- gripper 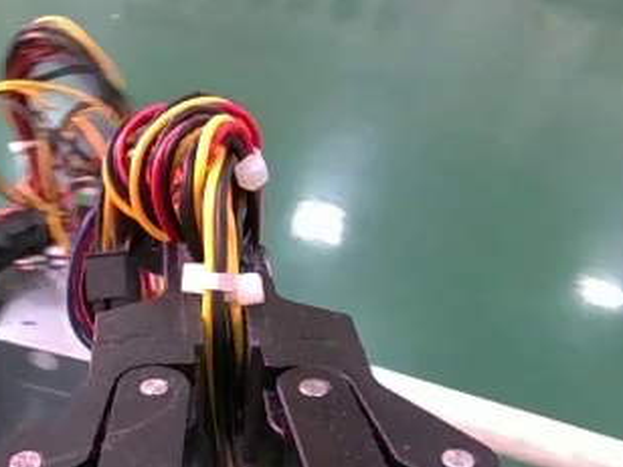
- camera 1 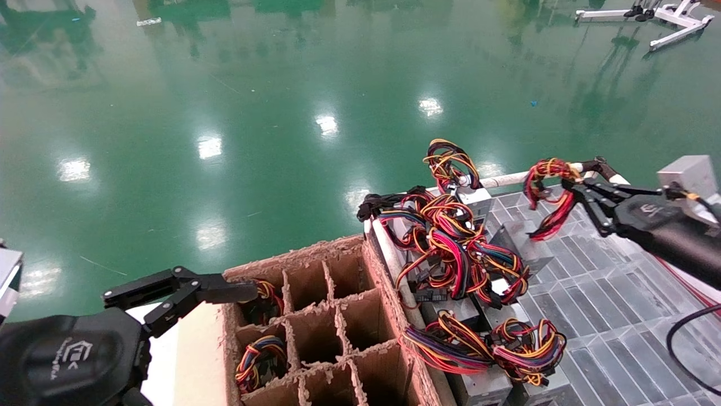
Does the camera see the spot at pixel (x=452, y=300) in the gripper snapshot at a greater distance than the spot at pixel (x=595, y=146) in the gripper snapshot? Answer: no
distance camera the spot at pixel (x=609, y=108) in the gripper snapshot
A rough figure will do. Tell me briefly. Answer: It's 3.3 metres away.
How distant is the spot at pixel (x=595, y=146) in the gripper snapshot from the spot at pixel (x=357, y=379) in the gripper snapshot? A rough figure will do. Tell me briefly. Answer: Around 3.0 metres.
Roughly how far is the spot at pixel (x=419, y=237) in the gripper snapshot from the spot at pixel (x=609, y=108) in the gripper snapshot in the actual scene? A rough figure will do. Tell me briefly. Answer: Best guess: 1.3 metres.
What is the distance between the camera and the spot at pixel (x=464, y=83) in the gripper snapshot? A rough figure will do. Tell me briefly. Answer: It's 3.1 metres away.
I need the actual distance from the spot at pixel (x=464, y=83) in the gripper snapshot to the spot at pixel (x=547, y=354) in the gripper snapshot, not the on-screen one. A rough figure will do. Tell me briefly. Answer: The distance is about 1.3 metres.
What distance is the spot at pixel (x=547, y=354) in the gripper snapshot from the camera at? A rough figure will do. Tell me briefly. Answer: The camera is 2.1 metres from the spot at pixel (x=547, y=354) in the gripper snapshot.
